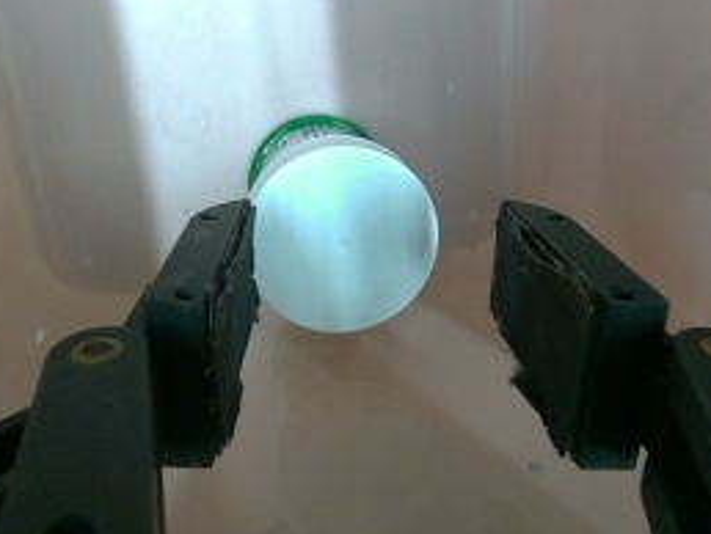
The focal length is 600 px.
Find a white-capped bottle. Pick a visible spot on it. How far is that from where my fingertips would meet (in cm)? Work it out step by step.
Where the fingertips would meet: at (368, 243), depth ≈ 11.2 cm
White-capped bottle: at (348, 235), depth ≈ 9.4 cm
Forward = object depth − fingertip depth = 9.4 − 11.2 = -1.8 cm
Right of the fingertips ≈ -0.5 cm
Down from the fingertips ≈ -0.2 cm
Straight-line distance = √(forward² + right² + down²) = √((-1.8)² + (-0.5)² + (-0.2)²) = 1.9 cm
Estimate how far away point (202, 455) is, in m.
0.076
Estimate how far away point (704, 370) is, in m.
0.062
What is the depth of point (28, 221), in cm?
16.9
